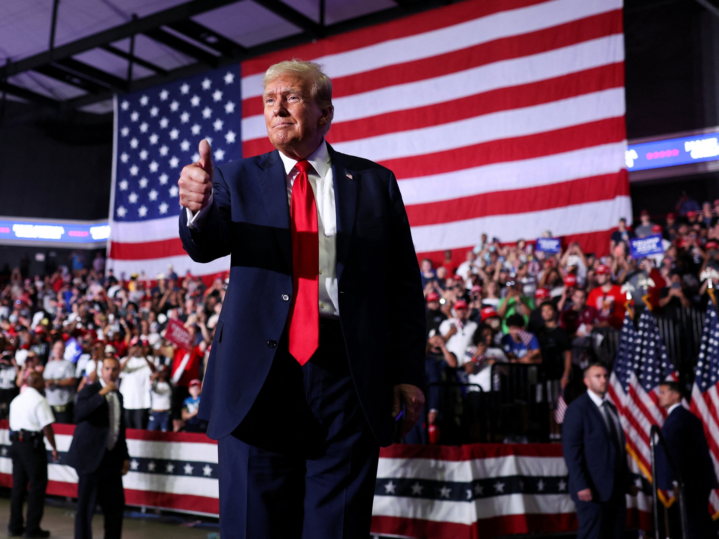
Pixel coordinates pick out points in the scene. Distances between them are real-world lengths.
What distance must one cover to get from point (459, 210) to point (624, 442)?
791 centimetres

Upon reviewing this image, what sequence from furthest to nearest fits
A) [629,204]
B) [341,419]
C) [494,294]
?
[629,204], [494,294], [341,419]

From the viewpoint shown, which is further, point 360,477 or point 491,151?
point 491,151

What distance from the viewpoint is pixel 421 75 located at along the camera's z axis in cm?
1477

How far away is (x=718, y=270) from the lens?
9.24 metres

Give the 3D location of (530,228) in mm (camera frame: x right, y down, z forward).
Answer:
(3018, -720, 13086)

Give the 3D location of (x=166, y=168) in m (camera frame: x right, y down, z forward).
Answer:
(-4.87, -2.54, 18.55)

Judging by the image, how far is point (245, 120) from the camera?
17.1 metres

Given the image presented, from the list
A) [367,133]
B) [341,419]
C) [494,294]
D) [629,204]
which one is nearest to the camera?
[341,419]

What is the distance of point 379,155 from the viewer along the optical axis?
49.6ft

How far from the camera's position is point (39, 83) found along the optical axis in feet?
74.1

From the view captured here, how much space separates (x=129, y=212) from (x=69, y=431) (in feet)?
35.7

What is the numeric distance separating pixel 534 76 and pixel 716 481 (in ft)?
28.5

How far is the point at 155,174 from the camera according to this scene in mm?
18795

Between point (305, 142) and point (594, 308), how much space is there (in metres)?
7.70

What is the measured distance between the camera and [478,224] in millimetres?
13623

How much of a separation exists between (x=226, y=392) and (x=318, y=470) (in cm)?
31

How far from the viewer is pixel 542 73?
13.3 metres

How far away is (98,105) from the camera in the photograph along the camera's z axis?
26.3 metres

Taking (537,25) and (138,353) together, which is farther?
(537,25)

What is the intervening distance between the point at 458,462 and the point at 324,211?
15.5 ft

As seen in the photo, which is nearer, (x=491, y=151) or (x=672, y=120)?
(x=491, y=151)

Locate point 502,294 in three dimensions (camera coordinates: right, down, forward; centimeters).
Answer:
(199, 35, 1028)
